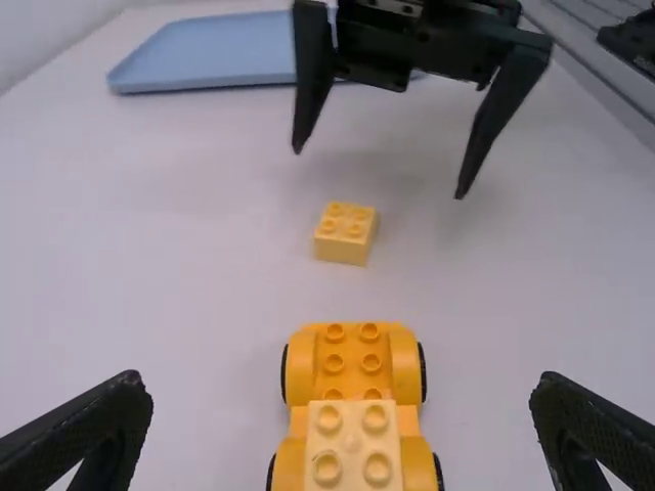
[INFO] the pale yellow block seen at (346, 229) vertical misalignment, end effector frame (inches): down by 0.8
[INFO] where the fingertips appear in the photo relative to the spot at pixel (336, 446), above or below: above
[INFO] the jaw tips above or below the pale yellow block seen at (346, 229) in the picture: below
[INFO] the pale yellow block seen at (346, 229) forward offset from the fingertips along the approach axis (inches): 5.8
